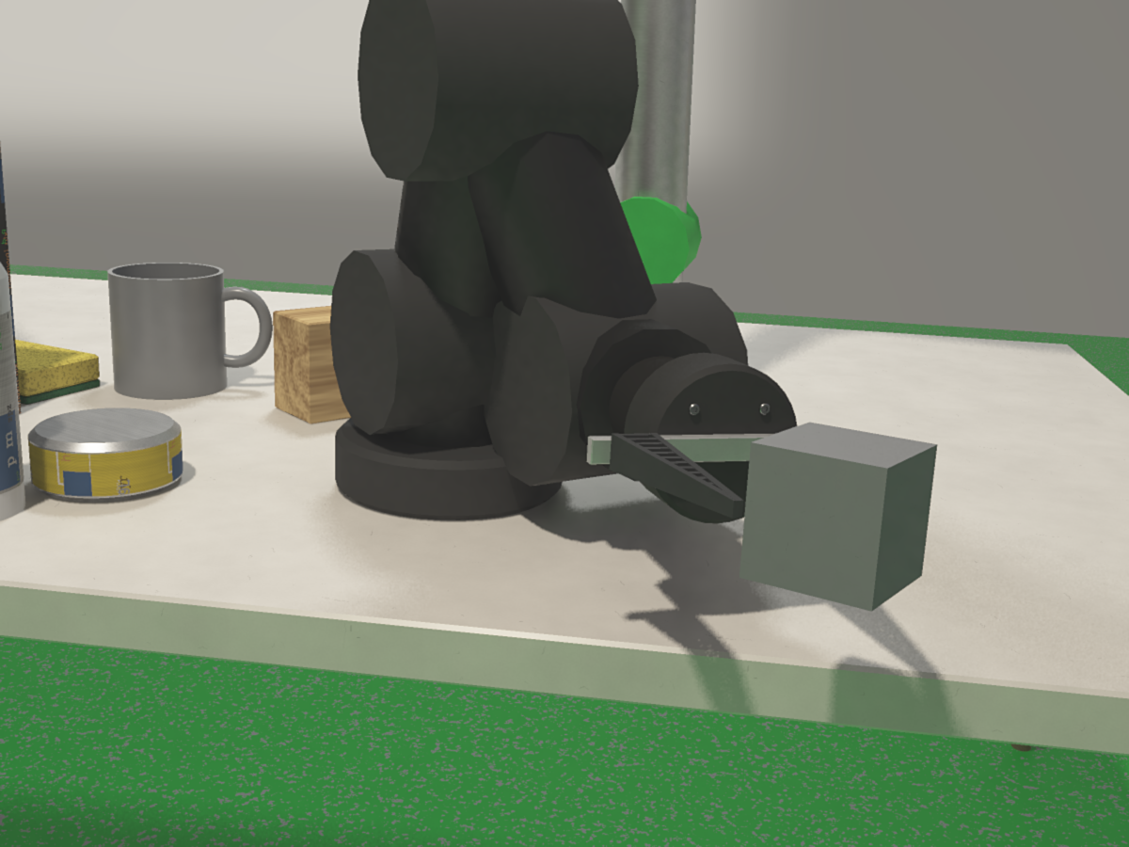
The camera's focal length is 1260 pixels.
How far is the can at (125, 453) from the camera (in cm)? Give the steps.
Physical span ~ 8.3 cm
Opposite edges: (30, 458), (182, 451)
Span in the image = sqrt((182 - 30)**2 + (458 - 451)**2) = 152 px
Depth = focal length * physical span / span in the image = 1260 * 8.3 / 152 = 68.8 cm
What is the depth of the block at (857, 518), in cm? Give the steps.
Physical span ~ 6.9 cm
Opposite edges: (745, 505), (926, 526)
Span in the image = sqrt((926 - 745)**2 + (526 - 505)**2) = 182 px
Depth = focal length * physical span / span in the image = 1260 * 6.9 / 182 = 47.8 cm
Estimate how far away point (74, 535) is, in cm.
66.7
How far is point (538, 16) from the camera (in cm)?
63.2
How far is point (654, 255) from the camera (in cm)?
87.9
